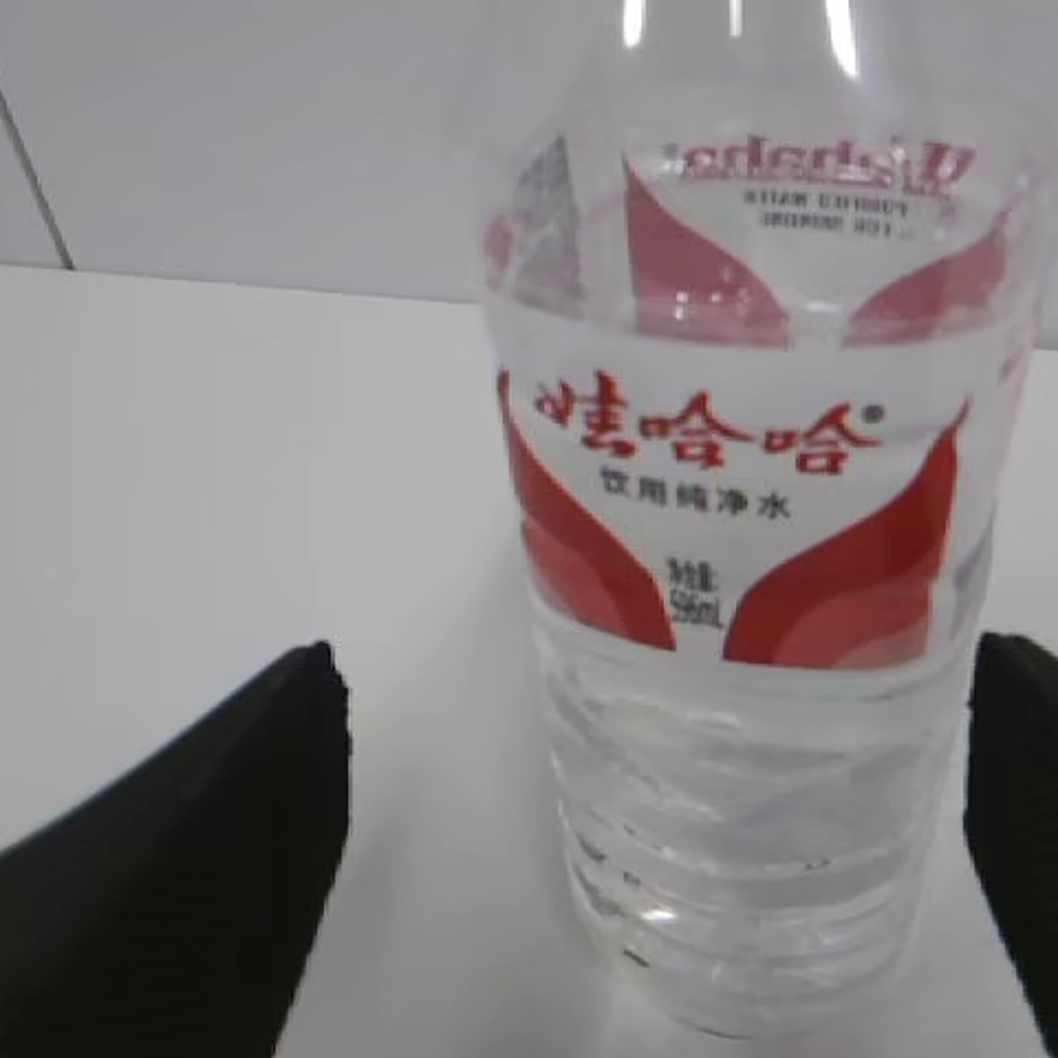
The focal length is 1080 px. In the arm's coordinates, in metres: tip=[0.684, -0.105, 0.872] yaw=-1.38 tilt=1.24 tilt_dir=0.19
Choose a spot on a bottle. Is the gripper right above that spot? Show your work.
Bottle: at (757, 662)
Where the gripper would land: (647, 1047)
Error right in the picture ≈ 0.012 m
Error up in the picture ≈ 0.009 m
Picture right, in the arm's axes = (cos(yaw), sin(yaw)) = (cos(-1.38), sin(-1.38)) = (0.190, -0.982)
Picture up, in the arm's axes = (-sin(yaw), cos(yaw)) = (0.982, 0.190)
Move = error right × picture right + error up × picture up = 0.012 × (0.190, -0.982) + 0.009 × (0.982, 0.190) = (0.011, -0.010) m
Goal = tip + move = (0.684, -0.105) + (0.011, -0.010) = (0.695, -0.115) m
Distance to move = √(0.011² + (-0.010)²) = 0.015 m
Lined up (within 0.02 m)? 0.015 < 0.02, so yes
